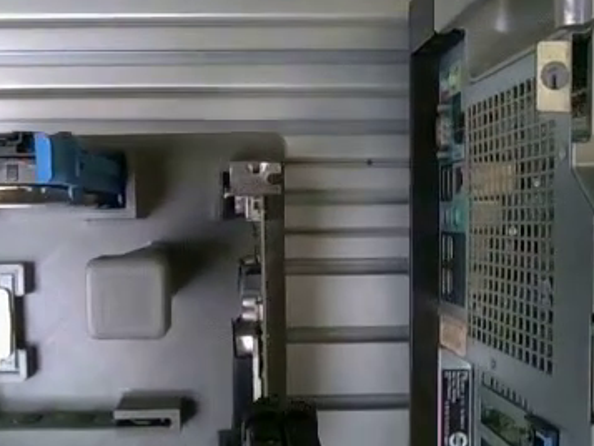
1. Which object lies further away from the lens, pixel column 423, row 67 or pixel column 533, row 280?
pixel column 423, row 67
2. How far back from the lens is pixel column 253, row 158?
about 36.7 cm
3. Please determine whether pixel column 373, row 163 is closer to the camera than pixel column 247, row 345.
nope
